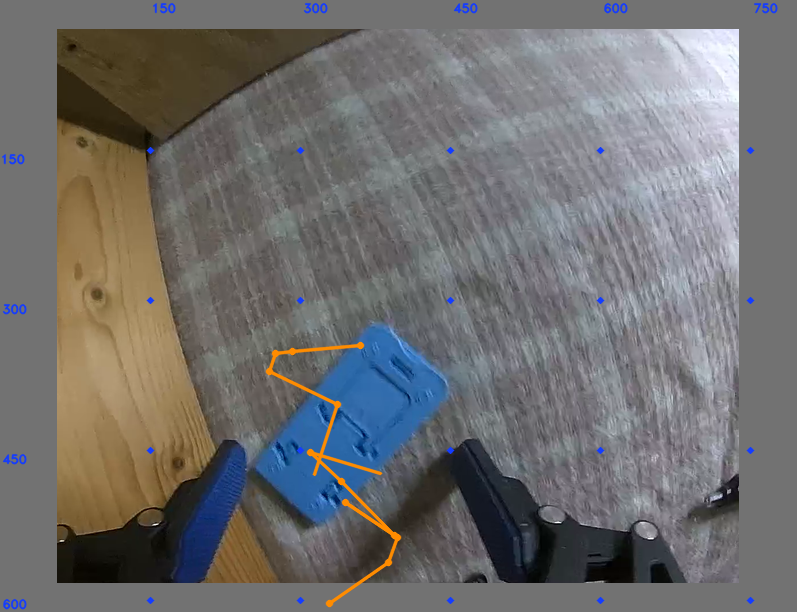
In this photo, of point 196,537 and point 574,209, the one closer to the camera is point 196,537.
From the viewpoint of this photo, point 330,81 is 12.9 cm away.
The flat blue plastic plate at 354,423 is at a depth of 11.3 cm.
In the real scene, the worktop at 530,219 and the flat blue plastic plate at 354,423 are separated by 9.2 cm, point to point.
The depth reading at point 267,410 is 12.1 cm.
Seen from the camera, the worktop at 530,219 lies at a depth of 11.5 cm.
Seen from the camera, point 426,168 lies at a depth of 12.0 cm.
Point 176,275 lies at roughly 13.1 cm from the camera.
